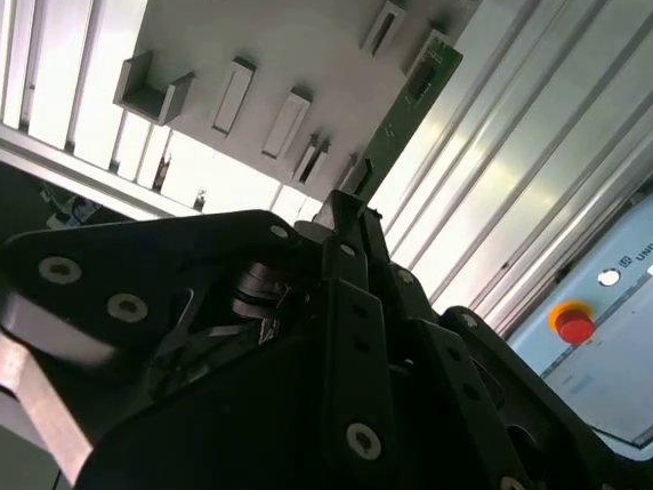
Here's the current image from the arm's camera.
Input: Depth estimate for point <327, 73>, please.
Output: About 33.5 cm.
Input: How much more remote from the camera is the ram at <413, 95> than point <497, 463>?
Output: About 9.3 cm.
Input: Tell me how far into the scene the red button at <572, 322> sits, measured from the camera.
Output: About 38.5 cm.
Input: Say how far the ram at <413, 95> is from the red button at <572, 322>.
Output: About 30.8 cm.
Input: What's the depth to point <556, 369>?
Output: About 44.0 cm.
Input: does point <364, 3> exceed 15 cm in distance from the camera
(yes/no)
Output: Yes.
Input: Point <260, 326> or point <200, 129>: which one is farther away from the camera?
Output: Point <200, 129>.
Input: Please compute the straight-line distance between point <378, 29> and point <327, 73>.
Output: About 5.3 cm.
